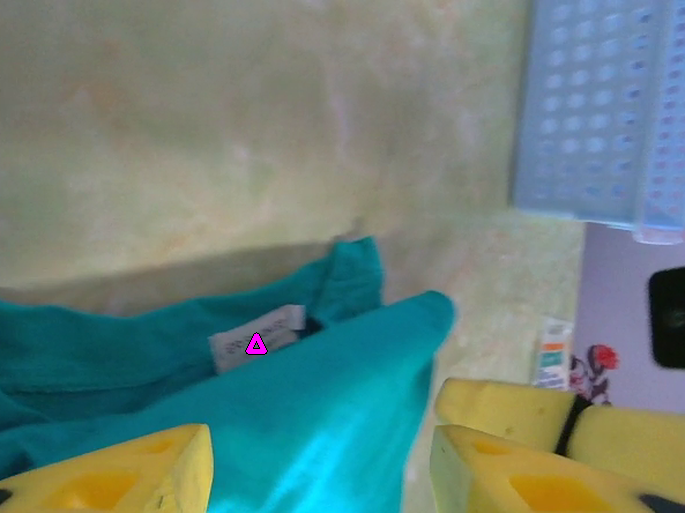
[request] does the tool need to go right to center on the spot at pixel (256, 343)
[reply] No
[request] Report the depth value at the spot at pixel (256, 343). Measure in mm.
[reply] 179 millimetres
